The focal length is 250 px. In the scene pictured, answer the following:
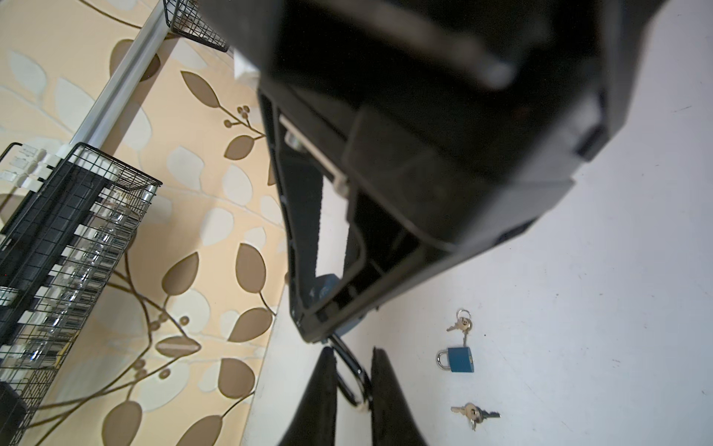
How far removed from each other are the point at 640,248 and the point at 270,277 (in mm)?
630

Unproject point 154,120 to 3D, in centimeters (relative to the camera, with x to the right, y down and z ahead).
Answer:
(-38.9, -18.4, 47.8)

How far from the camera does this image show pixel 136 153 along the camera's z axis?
0.457 m

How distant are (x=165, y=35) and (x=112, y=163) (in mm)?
334

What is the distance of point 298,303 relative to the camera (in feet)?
0.306

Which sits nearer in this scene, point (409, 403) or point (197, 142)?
point (409, 403)

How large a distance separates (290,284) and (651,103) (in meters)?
0.402

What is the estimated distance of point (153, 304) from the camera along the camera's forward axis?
1.516ft

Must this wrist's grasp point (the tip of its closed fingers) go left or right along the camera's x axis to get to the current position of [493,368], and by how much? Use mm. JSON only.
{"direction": "right", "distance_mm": 153}

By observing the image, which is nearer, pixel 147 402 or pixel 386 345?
pixel 386 345

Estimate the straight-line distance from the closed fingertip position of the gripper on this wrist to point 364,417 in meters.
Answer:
0.337

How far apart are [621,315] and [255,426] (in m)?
0.614

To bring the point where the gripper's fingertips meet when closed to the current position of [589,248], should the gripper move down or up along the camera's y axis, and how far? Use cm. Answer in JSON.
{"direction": "up", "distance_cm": 2.6}

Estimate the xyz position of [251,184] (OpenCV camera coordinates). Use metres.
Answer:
(-0.256, -0.088, 0.608)

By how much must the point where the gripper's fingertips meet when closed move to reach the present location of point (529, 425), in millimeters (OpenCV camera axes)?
(169, 133, 148)

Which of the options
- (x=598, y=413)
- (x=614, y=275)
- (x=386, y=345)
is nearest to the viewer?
(x=598, y=413)

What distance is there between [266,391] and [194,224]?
0.360 m

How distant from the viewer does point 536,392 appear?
24.6 centimetres

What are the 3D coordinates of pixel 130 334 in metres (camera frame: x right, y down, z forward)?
(-0.398, 0.183, 0.437)

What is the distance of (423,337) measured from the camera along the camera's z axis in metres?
0.340

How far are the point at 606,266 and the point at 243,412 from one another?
0.690 metres

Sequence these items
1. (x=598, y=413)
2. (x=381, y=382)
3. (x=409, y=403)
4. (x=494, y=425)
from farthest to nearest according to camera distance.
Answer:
(x=409, y=403), (x=494, y=425), (x=598, y=413), (x=381, y=382)

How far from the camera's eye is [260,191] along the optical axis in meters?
0.622

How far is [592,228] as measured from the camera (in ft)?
0.854

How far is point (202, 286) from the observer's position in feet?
1.708

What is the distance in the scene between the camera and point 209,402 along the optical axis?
51.3 cm

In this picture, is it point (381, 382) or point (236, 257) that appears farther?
point (236, 257)
